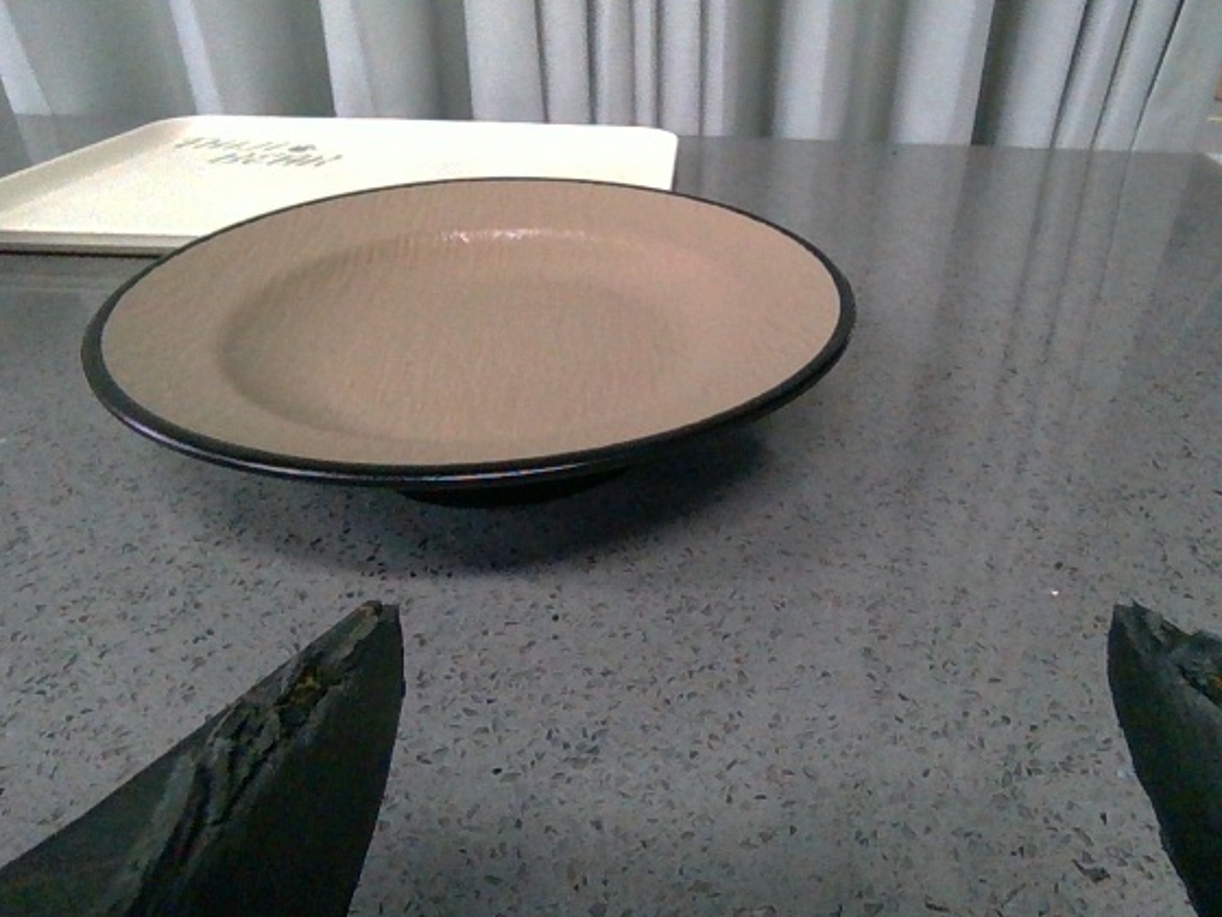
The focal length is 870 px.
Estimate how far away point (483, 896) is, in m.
0.15
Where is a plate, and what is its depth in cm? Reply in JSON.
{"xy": [472, 317], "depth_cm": 31.3}
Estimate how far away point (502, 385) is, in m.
0.28
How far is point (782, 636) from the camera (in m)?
0.20
